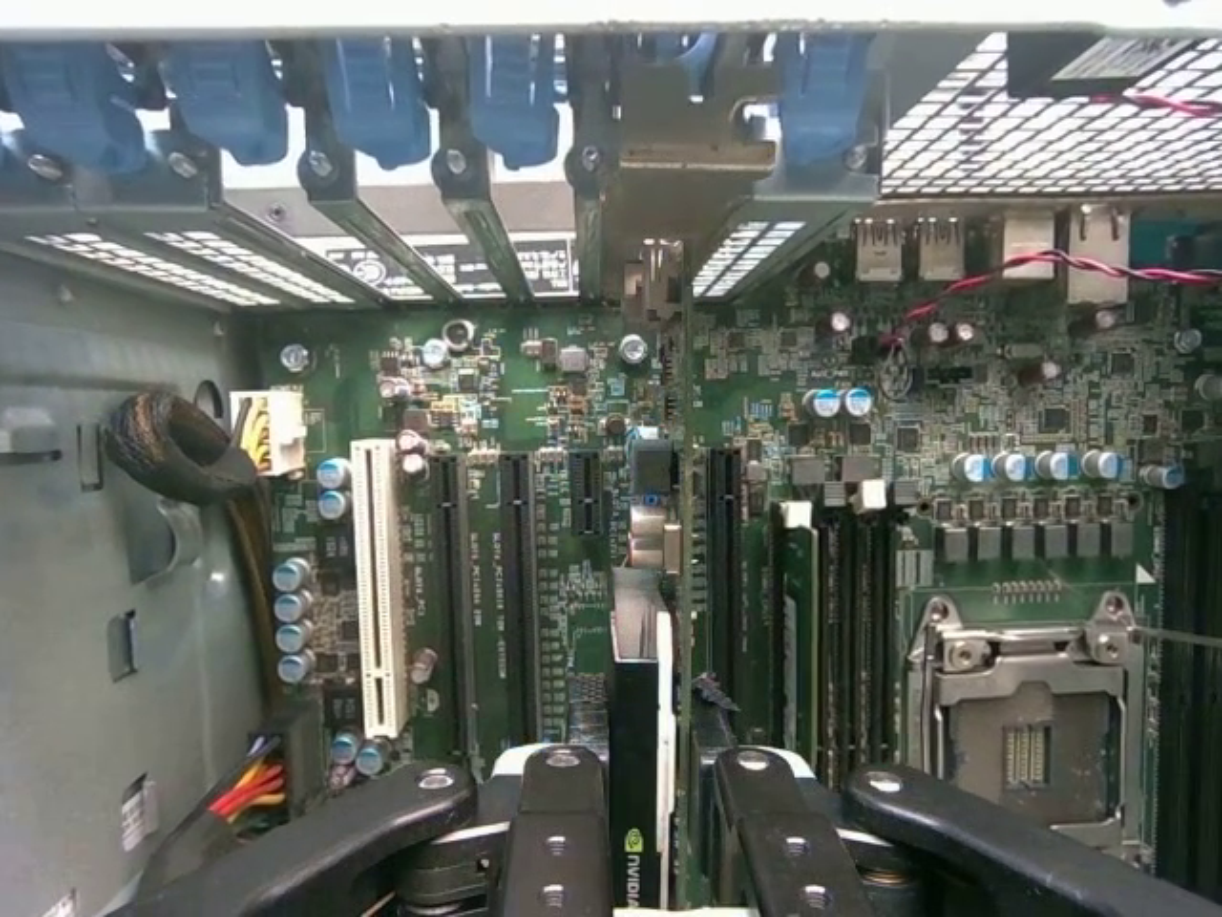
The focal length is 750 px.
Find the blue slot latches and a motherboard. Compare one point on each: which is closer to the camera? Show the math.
Blue slot latches: pixel (371, 94), depth ~ 9.9 cm
Motherboard: pixel (573, 383), depth ~ 22.5 cm
Depths: 9.9 < 22.5
Closer: blue slot latches
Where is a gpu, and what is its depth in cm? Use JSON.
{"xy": [638, 715], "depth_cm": 12.0}
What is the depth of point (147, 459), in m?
0.159
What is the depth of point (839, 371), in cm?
22.6
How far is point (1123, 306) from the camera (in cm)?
22.8
